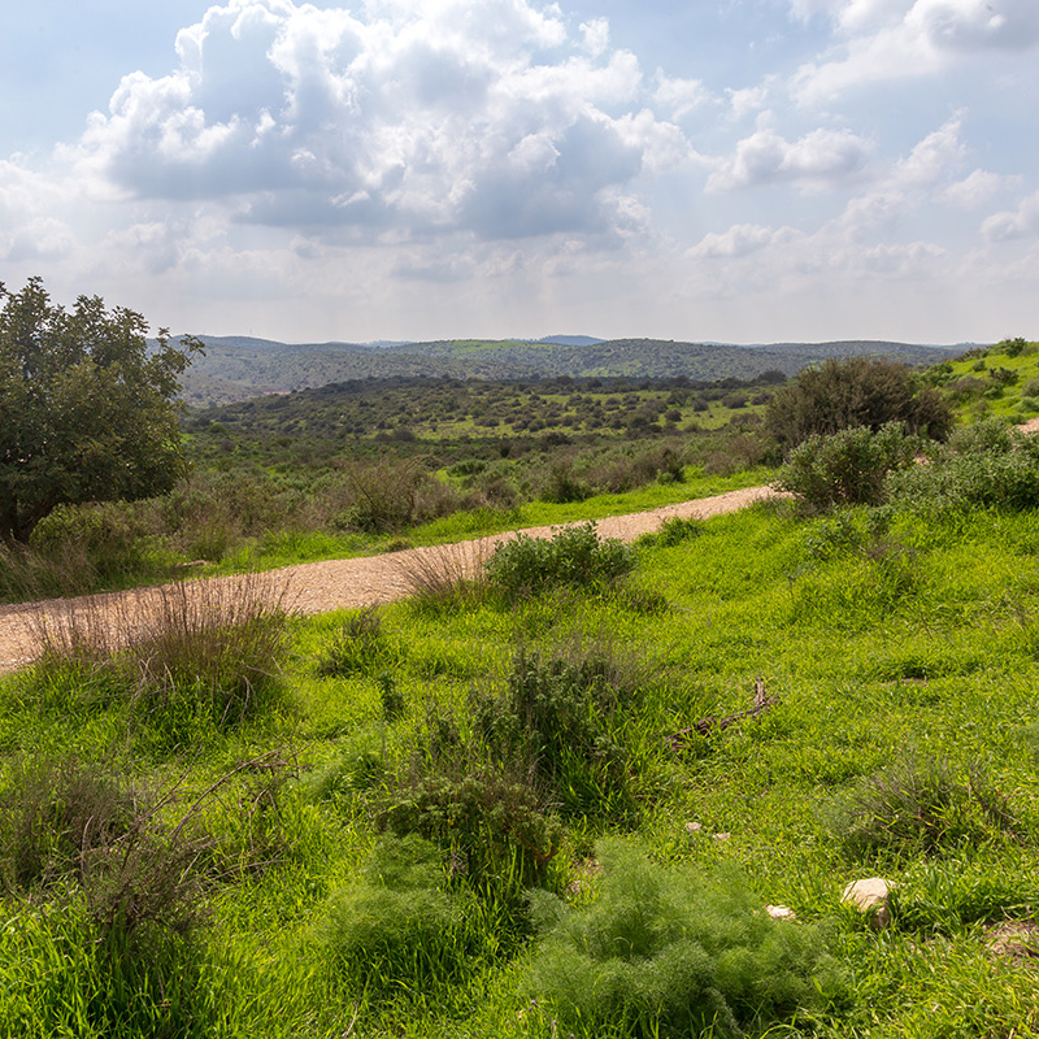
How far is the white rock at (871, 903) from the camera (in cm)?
270.5
